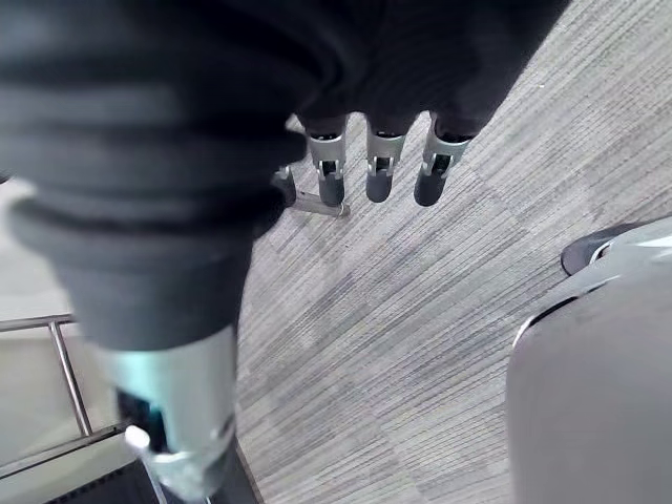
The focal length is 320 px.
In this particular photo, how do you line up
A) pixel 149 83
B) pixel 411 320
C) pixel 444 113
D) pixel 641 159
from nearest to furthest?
pixel 149 83, pixel 444 113, pixel 641 159, pixel 411 320

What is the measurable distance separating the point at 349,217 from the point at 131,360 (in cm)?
66.6

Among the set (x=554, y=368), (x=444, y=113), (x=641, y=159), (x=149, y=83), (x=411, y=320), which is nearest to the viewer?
(x=149, y=83)

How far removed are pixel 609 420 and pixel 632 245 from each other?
0.138 meters

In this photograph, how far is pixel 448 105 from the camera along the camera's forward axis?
0.086 metres

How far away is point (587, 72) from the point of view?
1.559ft

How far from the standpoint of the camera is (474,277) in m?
0.575

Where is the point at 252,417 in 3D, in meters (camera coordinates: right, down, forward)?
(-0.216, 0.447, 0.929)

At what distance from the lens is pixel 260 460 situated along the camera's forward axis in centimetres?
92.1

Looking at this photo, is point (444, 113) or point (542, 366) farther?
point (542, 366)

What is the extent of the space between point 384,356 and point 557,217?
40.4 cm

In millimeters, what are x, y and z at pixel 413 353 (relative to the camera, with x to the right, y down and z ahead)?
(175, 181, 646)

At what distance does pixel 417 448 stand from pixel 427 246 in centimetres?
41.6

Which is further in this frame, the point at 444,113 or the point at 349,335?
the point at 349,335

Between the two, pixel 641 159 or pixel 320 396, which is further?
pixel 320 396

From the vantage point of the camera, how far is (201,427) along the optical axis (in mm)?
72

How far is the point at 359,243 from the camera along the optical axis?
0.701 m

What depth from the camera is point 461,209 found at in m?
0.581

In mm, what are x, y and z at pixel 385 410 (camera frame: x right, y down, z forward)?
(127, 316, 690)

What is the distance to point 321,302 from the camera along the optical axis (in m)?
0.769

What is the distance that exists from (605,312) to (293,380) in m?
0.784

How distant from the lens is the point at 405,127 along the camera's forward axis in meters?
0.116

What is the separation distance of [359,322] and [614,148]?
1.717ft
